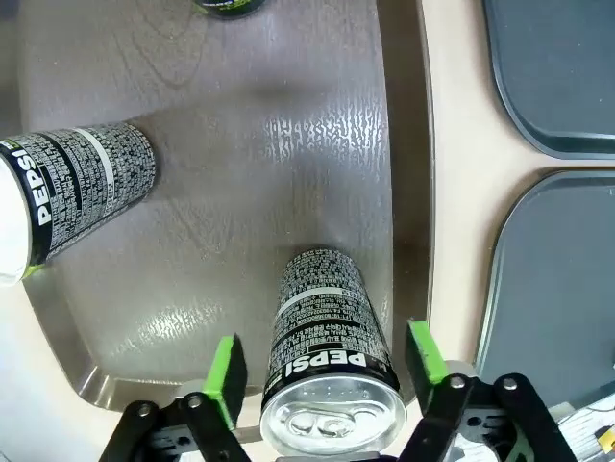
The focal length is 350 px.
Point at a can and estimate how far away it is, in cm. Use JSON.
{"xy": [332, 401], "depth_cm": 10.2}
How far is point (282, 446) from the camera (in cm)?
10.8
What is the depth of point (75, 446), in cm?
31.6
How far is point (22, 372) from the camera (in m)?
0.273
